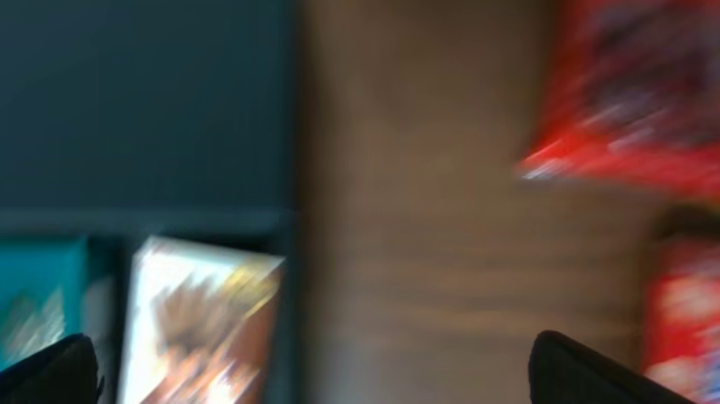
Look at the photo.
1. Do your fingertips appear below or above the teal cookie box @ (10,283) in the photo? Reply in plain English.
In the photo, the fingertips are below the teal cookie box @ (10,283).
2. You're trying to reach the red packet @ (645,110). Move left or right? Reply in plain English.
Relative to my fingers, the red packet @ (645,110) is on my right.
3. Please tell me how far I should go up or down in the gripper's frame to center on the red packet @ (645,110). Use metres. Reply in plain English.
In the tool frame, the vertical correction needed to align with the red packet @ (645,110) is 0.021 metres up.
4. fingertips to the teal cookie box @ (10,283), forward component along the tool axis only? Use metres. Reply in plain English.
The remaining forward travel before the fingers are even with the teal cookie box @ (10,283) is 0.117 metres.
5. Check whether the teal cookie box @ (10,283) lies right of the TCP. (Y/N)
N.
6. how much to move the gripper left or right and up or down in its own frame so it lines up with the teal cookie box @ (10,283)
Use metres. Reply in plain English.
The alignment correction needed for the teal cookie box @ (10,283) in the tool frame is 0.153 metres to the left and 0.061 metres down.
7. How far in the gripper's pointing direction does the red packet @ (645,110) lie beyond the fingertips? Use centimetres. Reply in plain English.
Only counting the approach direction, the red packet @ (645,110) is forward of the fingertip plane by 15.2 centimetres.
